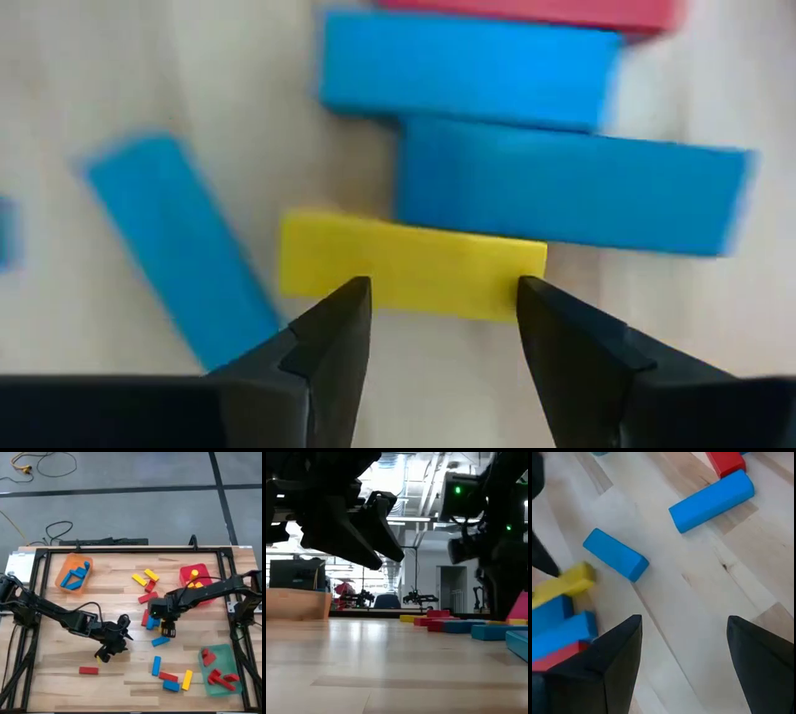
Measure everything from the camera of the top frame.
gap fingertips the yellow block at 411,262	1.3cm
